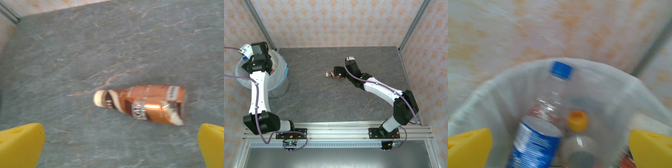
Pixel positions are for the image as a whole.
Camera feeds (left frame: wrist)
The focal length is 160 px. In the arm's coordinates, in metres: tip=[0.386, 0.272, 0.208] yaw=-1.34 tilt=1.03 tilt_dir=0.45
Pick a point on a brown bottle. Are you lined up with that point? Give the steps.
Brown bottle: pixel (144, 104)
Going straight down, the gripper lands at: (161, 151)
Gap right in the image ~ -0.009 m
Gap up in the image ~ 0.061 m
Image right, in the arm's axes = (cos(yaw), sin(yaw)) = (cos(-1.34), sin(-1.34)) = (0.229, -0.973)
Image up, in the arm's axes = (-sin(yaw), cos(yaw)) = (0.973, 0.229)
Move = gap right * image right + gap up * image up = -0.009 * (0.229, -0.973) + 0.061 * (0.973, 0.229) = (0.057, 0.023) m
New position = tip + move = (0.386, 0.272) + (0.057, 0.023) = (0.443, 0.295) m
Length of the move = sqrt(0.057**2 + 0.023**2) = 0.061 m
Lined up (within 0.02 m)? 0.061 >= 0.02, so no
